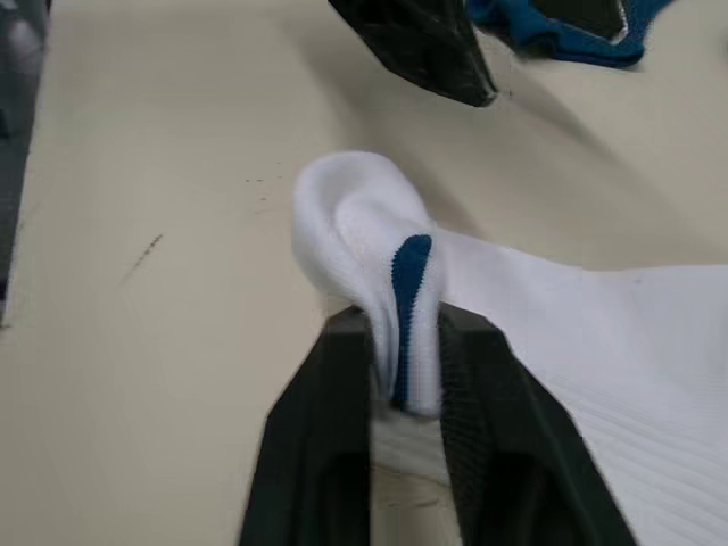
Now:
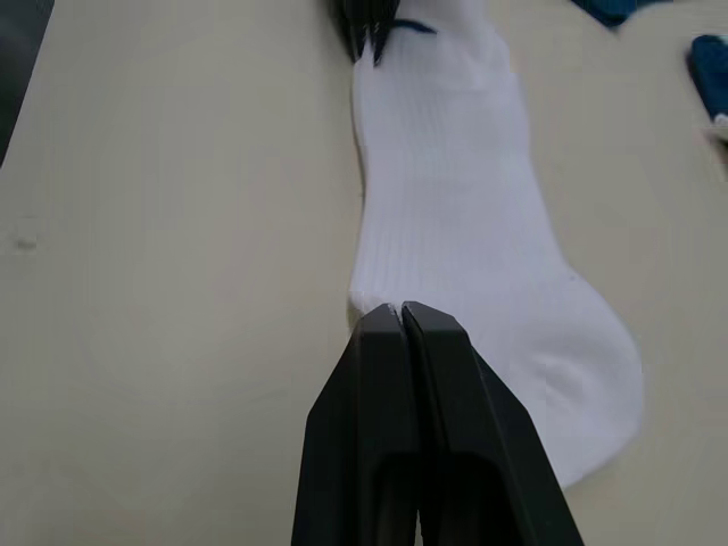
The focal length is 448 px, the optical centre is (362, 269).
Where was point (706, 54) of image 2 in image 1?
out of view
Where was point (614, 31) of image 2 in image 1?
[633, 69]
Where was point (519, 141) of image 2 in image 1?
[595, 297]
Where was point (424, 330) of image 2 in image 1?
on the gripper
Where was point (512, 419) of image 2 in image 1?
on the gripper
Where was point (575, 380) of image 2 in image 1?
out of view
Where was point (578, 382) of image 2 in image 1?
out of view
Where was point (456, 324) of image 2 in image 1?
on the gripper
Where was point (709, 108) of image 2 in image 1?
out of view
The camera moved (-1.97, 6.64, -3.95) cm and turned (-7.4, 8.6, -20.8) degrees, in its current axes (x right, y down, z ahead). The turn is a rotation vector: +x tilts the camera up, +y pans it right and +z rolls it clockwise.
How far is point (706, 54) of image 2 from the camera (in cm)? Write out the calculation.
Same point in image 1: out of view, so can't triangulate
Depth by eye ≈ 28.0 cm
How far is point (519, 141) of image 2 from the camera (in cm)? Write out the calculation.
Same point in image 1: (595, 297)
Lens distortion: small
Without the rotation = (595, 297) rotated by (7.4, -8.6, 20.8) degrees = (502, 304)
Parallax in y = 304 - 141 = 163 px
Pixels from centre = 304 - 269 = 35 px
Depth = (focal length × move down - pixels from centre × move ahead) / parallax = (448 × 6.64 - 35 × (-3.95)) / 163 = (2974.72 - (-138.25)) / 163 = 3112.97 / 163 = 19.1 cm
